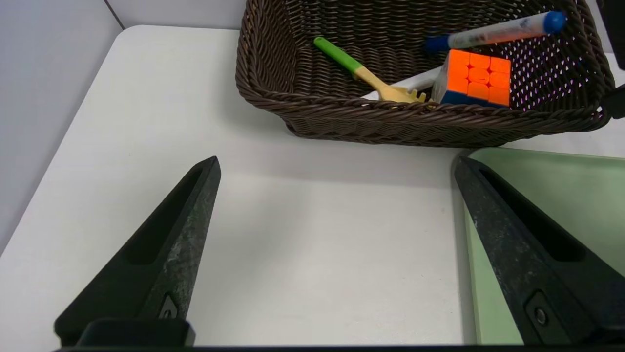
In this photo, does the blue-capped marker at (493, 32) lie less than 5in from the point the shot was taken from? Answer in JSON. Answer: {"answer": false}
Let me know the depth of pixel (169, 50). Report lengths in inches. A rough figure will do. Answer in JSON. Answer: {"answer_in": 16}
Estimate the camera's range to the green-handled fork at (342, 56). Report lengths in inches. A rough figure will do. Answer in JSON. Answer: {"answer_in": 14}
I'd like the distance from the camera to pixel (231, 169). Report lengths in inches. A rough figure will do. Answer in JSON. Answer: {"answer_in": 13}
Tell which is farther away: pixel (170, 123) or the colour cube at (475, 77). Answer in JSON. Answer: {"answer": "pixel (170, 123)"}
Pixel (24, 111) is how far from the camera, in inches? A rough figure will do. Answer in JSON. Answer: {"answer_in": 13}
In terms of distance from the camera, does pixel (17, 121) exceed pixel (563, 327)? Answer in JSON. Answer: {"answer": true}
